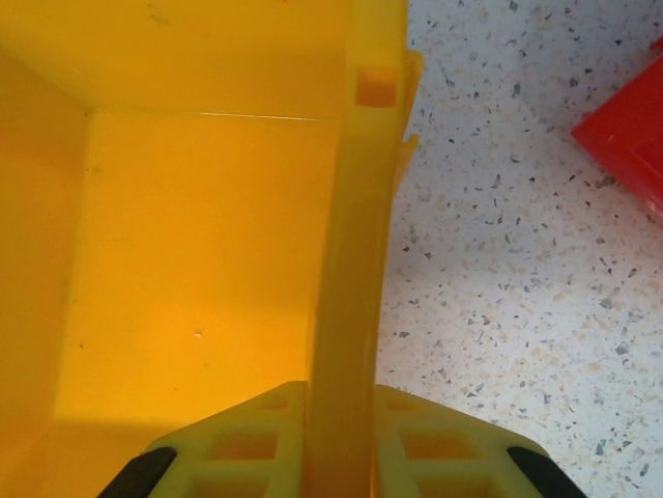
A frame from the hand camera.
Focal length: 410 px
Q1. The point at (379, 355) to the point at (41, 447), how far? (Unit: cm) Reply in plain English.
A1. I get 12.2 centimetres.

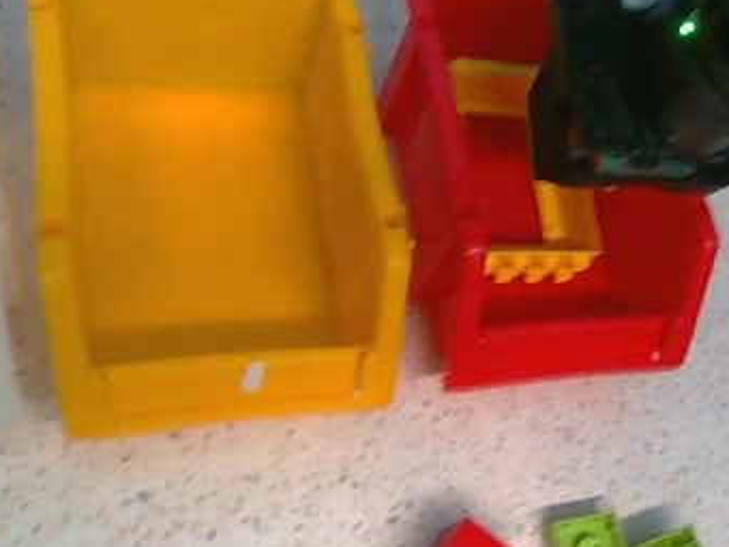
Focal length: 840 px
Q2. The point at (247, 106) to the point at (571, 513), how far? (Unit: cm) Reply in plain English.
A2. I get 24.1 centimetres.

